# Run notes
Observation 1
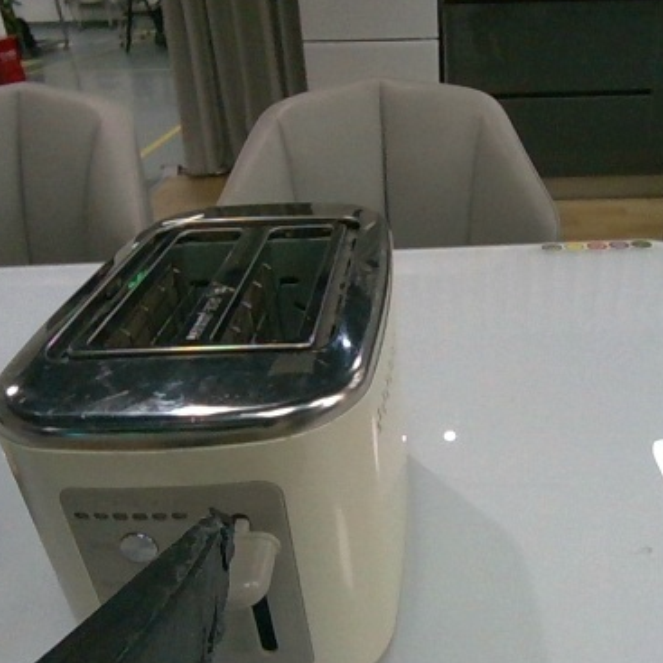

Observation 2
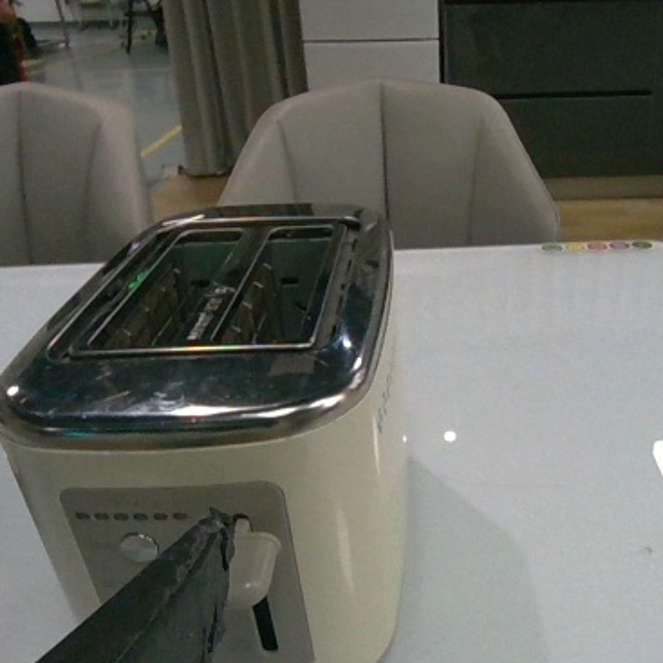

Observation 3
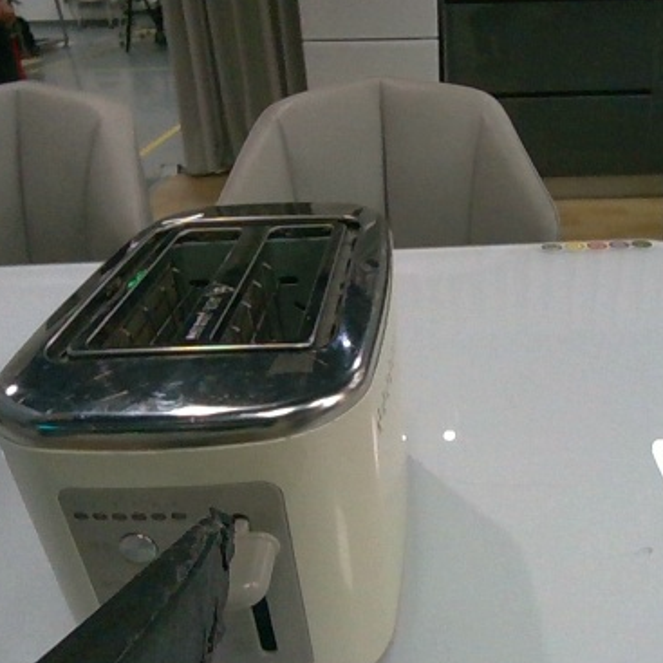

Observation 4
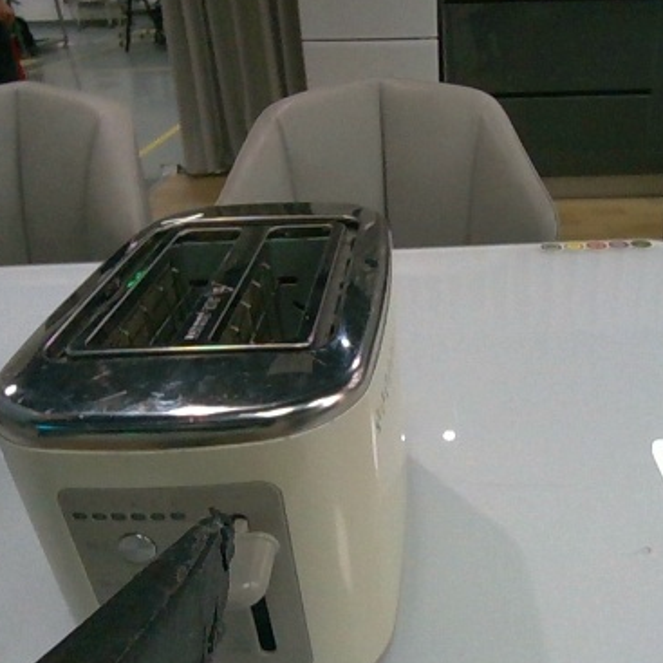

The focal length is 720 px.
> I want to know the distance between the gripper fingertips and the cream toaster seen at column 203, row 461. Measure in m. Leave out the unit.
0.183
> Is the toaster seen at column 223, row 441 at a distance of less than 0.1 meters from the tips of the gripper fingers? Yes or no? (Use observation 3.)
No
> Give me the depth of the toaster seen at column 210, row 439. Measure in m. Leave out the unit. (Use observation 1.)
0.255
